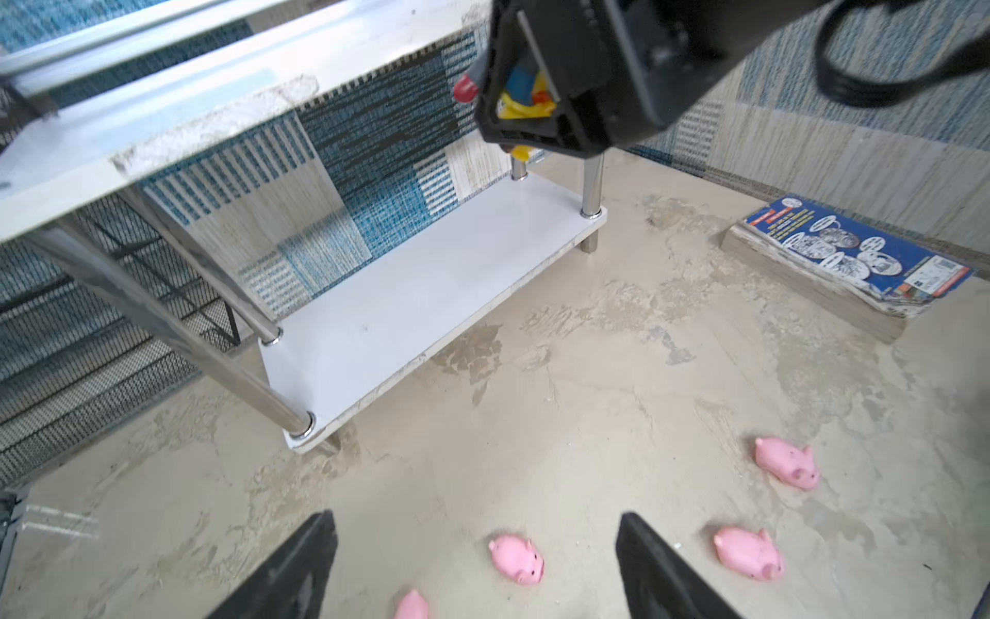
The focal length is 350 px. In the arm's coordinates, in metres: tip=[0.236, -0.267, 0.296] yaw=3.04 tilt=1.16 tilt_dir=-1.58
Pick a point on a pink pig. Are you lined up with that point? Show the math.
Pink pig: at (517, 559)
Spot straight below the gripper: (538, 568)
Offset right in the picture ≈ -0.018 m
Offset up in the picture ≈ 0.005 m
Picture right, in the arm's axes = (cos(yaw), sin(yaw)) = (cos(3.04), sin(3.04)) = (-0.995, 0.101)
Picture up, in the arm's axes = (-sin(yaw), cos(yaw)) = (-0.101, -0.995)
Move = offset right × picture right + offset up × picture up = -0.018 × (-0.995, 0.101) + 0.005 × (-0.101, -0.995) = (0.017, -0.007) m
Target = tip + move = (0.236, -0.267) + (0.017, -0.007) = (0.253, -0.274) m
Distance to move = √(0.017² + (-0.007)²) = 0.018 m
Lined up (within 0.02 m)? 0.018 < 0.02, so yes
